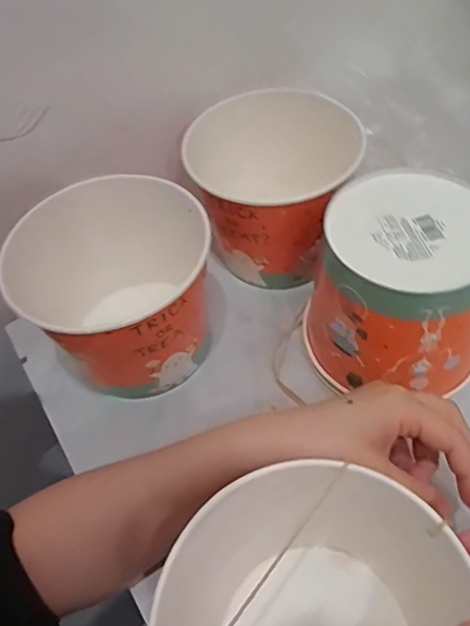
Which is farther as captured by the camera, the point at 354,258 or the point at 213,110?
the point at 213,110

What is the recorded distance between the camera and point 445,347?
15.45 inches

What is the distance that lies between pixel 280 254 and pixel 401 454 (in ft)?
0.71

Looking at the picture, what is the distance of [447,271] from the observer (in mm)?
366

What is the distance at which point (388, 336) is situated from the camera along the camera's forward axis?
0.39 meters

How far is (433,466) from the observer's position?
13.86 inches

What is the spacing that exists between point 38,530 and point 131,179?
0.953 feet

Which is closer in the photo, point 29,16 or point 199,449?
point 199,449

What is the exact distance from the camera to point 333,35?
24.08 inches

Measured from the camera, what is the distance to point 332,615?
36.9cm

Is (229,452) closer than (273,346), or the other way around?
(229,452)

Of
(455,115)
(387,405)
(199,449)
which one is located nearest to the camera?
(387,405)

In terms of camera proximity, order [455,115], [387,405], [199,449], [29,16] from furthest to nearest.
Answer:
[455,115] → [29,16] → [199,449] → [387,405]

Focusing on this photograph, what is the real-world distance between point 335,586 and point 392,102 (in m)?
0.43

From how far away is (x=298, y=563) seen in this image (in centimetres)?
38.9

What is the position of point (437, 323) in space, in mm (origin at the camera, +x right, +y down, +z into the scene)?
(145, 8, 374)

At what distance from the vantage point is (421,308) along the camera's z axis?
0.36 meters

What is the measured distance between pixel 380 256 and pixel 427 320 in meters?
0.06

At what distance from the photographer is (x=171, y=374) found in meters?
0.48

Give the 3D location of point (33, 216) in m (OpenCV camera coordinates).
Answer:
(-0.171, -0.083, 0.468)

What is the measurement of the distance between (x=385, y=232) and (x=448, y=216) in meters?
0.05

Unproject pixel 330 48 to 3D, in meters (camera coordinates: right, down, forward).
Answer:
(0.111, -0.305, 0.611)

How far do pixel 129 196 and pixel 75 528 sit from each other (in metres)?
0.28
